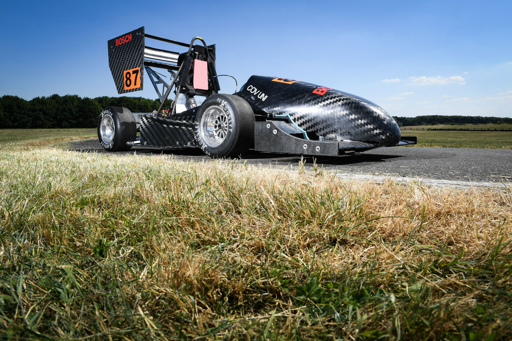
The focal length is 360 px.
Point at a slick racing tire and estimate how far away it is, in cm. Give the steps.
Pixel: (224, 126)
Opposite edges: (224, 94), (225, 157)
Apparent size = sqrt((225 - 224)^2 + (157 - 94)^2) = 63 px
True size: about 51.5 cm
Depth = focal length * true size / apparent size = 360 * 51.5 / 63 = 294.3 cm
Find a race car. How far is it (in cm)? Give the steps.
Pixel: (238, 111)
Opposite edges: (116, 85), (415, 139)
Apparent size = sqrt((415 - 116)^2 + (139 - 85)^2) = 304 px
True size: about 258.2 cm
Depth = focal length * true size / apparent size = 360 * 258.2 / 304 = 305.8 cm
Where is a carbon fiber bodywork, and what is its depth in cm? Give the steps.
Pixel: (321, 111)
Opposite edges: (243, 88), (400, 134)
Apparent size = sqrt((400 - 243)^2 + (134 - 88)^2) = 164 px
True size: about 124.3 cm
Depth = focal length * true size / apparent size = 360 * 124.3 / 164 = 272.9 cm
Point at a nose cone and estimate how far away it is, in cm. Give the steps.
Pixel: (367, 123)
Opposite edges: (338, 111), (400, 137)
Apparent size = sqrt((400 - 338)^2 + (137 - 111)^2) = 67 px
True size: about 49.2 cm
Depth = focal length * true size / apparent size = 360 * 49.2 / 67 = 264.4 cm
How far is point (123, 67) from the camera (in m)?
4.019
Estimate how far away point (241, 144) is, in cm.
289.6
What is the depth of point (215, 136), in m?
3.169
